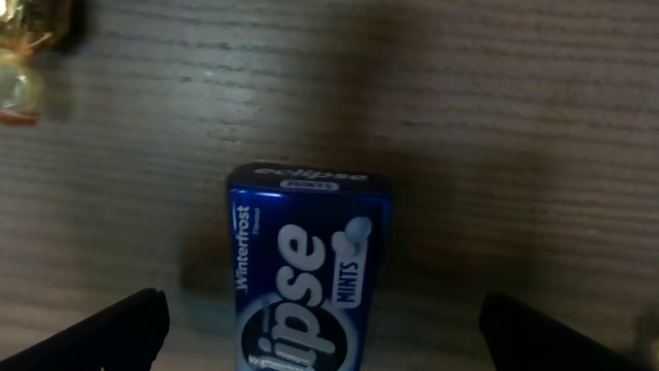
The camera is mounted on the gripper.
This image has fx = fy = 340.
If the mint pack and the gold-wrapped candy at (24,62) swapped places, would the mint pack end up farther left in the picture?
yes
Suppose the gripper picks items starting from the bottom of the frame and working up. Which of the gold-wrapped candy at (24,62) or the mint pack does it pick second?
the gold-wrapped candy
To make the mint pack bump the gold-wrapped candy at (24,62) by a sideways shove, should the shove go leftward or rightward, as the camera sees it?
leftward
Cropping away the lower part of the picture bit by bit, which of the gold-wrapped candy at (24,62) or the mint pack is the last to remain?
the gold-wrapped candy
